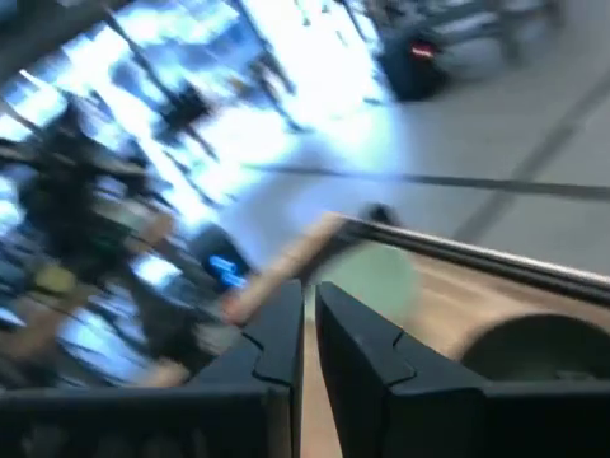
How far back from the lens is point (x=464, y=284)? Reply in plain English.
From the lens, point (x=464, y=284) is about 0.57 m away.
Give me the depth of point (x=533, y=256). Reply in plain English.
From the lens, point (x=533, y=256) is about 1.69 m away.
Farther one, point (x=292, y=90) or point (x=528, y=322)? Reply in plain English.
Ranking point (x=292, y=90) and point (x=528, y=322) by depth, the farther comes out as point (x=292, y=90).
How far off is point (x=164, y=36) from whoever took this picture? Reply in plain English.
The camera is separated from point (x=164, y=36) by 3.97 m.
